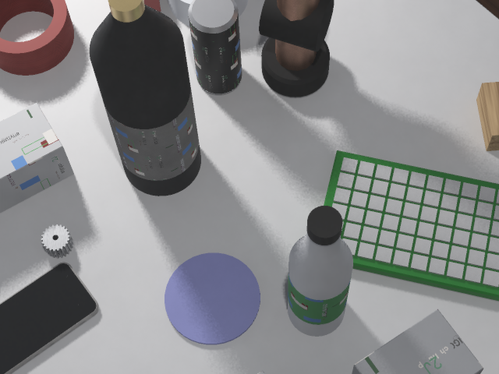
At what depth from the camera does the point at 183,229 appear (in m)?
1.13

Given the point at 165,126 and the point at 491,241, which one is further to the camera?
the point at 491,241

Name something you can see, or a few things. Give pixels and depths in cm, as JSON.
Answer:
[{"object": "bottle", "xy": [319, 274], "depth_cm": 93.0}]

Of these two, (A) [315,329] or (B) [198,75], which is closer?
(A) [315,329]

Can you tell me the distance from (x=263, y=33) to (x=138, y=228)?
25.2 centimetres

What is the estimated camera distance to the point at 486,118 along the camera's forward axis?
3.750ft

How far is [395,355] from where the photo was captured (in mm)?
899

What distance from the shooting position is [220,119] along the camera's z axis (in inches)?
46.64

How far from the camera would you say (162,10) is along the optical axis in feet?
4.11

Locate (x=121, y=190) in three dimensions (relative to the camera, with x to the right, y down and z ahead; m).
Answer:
(-0.143, 0.004, 1.149)

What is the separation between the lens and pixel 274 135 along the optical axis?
117.4cm

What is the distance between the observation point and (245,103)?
3.914ft

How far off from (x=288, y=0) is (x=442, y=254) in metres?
0.31

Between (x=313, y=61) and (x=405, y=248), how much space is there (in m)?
0.24

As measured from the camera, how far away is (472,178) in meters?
1.13

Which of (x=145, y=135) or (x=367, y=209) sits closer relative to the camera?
(x=145, y=135)

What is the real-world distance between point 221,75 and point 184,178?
0.13m

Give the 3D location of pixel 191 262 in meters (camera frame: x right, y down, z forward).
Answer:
(-0.062, 0.081, 1.106)
